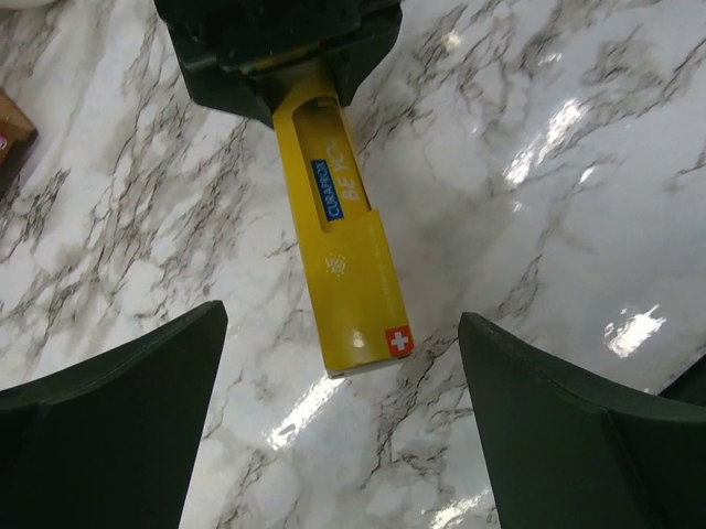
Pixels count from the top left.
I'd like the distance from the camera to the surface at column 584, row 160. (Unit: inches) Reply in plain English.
It's about 8.5 in away.
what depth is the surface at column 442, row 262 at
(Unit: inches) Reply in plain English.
Approximately 9.2 in.
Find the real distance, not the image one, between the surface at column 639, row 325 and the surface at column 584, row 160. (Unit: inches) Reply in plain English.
Close to 3.3 in.
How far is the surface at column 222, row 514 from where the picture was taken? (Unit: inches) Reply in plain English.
It's about 10.5 in away.
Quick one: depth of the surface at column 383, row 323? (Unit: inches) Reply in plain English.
6.4 in from the camera.
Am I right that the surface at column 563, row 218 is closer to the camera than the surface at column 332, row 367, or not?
No
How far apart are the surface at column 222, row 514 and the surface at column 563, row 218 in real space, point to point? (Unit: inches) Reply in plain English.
I'd say 10.4 in.
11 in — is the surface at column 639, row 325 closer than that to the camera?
Yes
